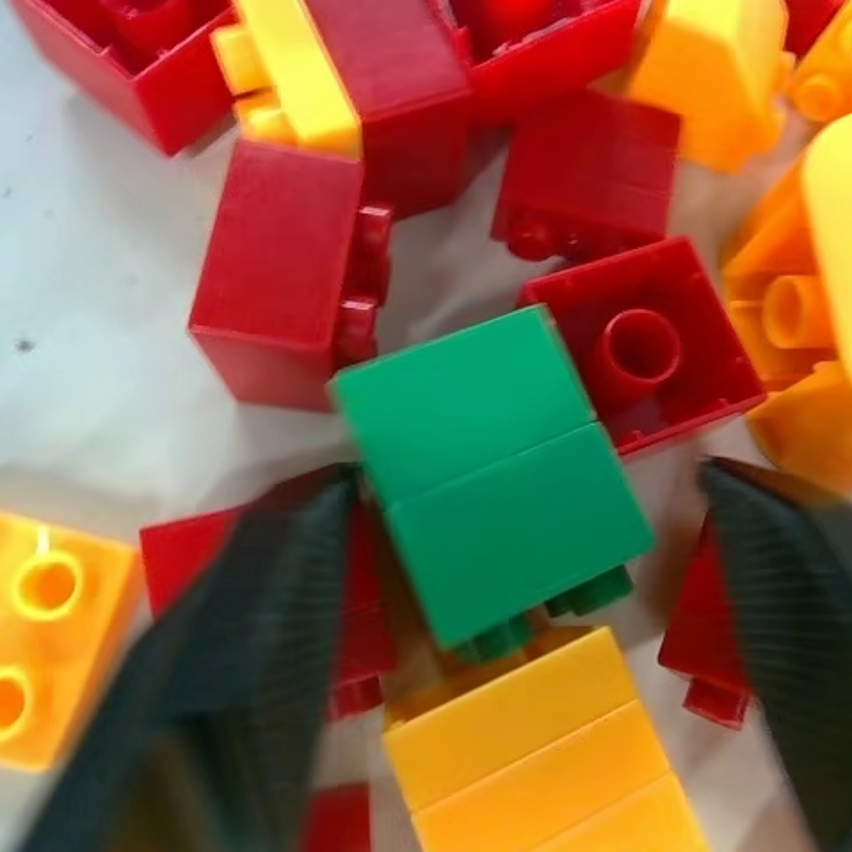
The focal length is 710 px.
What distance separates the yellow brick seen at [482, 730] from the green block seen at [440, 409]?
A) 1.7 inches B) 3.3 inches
A
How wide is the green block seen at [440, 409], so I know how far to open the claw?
0.7 inches
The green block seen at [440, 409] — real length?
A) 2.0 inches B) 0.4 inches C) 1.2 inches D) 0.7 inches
C
